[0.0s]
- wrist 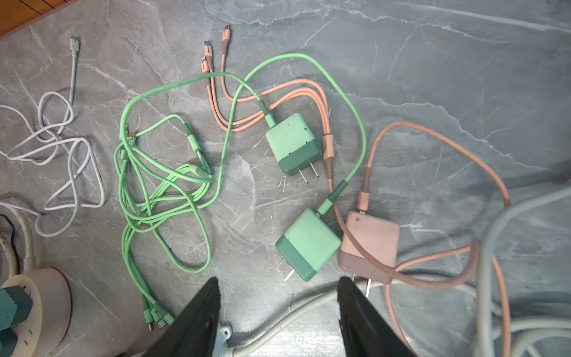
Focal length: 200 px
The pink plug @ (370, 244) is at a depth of 0.161m.
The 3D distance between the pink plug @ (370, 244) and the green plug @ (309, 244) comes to 0.050m.
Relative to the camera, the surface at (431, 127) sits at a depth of 0.184m.
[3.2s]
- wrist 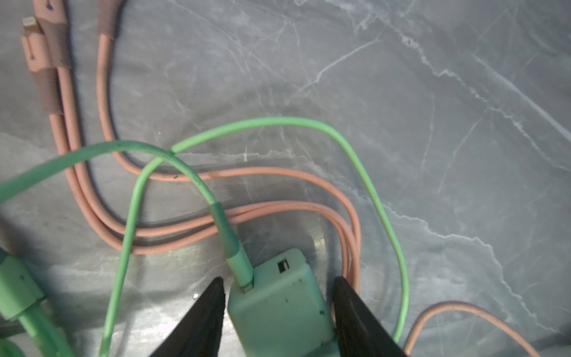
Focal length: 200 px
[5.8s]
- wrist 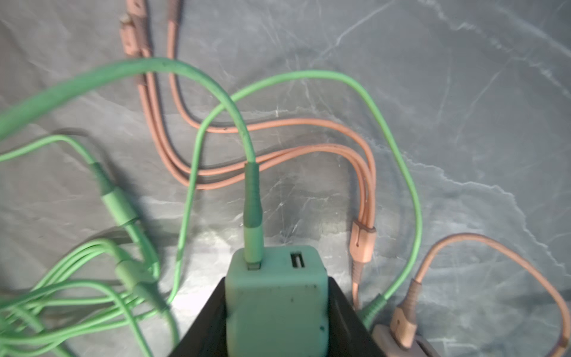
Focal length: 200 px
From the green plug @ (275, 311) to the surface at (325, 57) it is 0.132m.
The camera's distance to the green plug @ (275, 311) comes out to 0.075m.
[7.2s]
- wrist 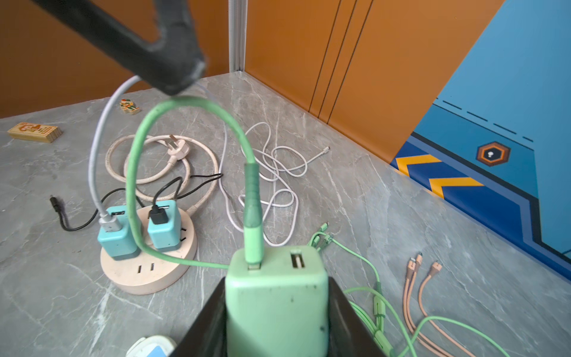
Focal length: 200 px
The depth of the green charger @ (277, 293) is 0.074m.
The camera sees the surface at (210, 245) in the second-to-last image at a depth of 0.138m.
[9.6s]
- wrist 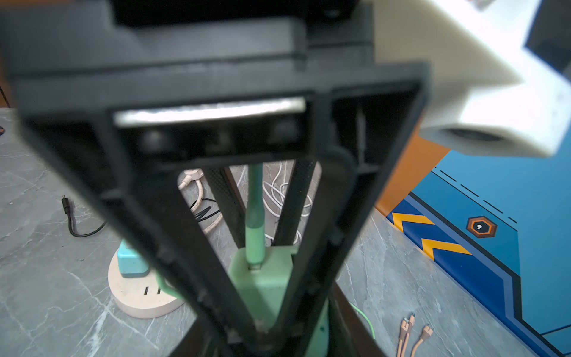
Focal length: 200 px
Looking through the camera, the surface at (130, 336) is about 0.214m away.
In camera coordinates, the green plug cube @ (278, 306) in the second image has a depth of 0.088m.
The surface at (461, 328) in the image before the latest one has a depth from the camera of 0.269m.
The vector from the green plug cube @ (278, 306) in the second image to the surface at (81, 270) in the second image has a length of 0.097m.
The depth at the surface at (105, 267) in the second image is 0.099m.
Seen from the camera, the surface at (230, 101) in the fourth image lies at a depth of 0.562m.
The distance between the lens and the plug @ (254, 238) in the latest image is 0.074m.
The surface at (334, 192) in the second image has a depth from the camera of 0.094m.
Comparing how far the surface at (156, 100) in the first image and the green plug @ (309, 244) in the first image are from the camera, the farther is the surface at (156, 100) in the first image.
